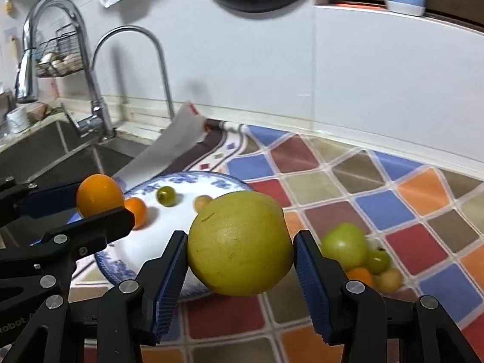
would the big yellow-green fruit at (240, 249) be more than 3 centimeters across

yep

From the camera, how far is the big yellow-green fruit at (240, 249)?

Roughly 9.9 centimeters.

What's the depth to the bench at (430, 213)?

Depth: 29.1 centimeters.

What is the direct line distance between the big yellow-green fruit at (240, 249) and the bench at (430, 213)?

It comes to 32.6 centimeters.

